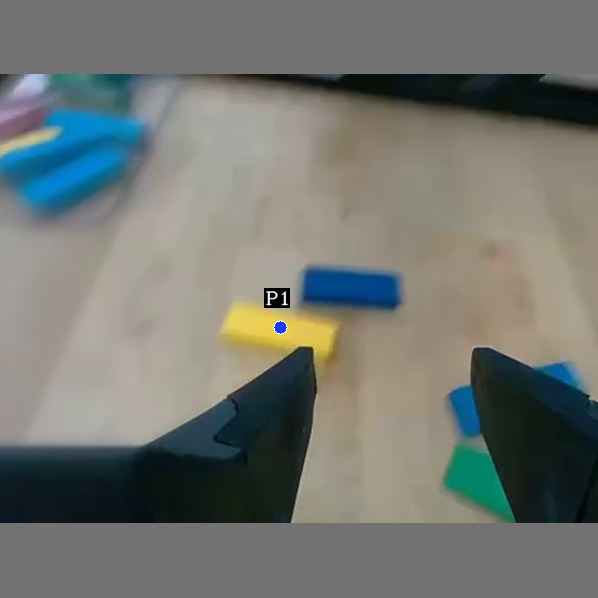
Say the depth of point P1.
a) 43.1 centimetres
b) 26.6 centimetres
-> b
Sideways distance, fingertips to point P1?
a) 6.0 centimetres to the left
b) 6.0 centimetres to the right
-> a
